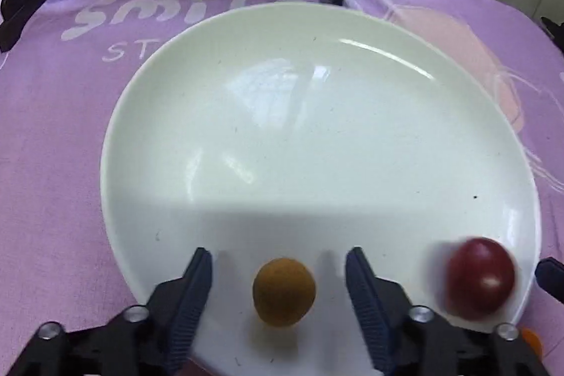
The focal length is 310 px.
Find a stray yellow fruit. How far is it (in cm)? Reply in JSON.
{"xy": [283, 291], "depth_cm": 10.9}
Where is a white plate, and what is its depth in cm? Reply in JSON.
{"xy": [308, 133], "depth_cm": 18.1}
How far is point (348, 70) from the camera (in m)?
0.208
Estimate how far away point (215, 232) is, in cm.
14.5
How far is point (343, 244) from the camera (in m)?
0.150
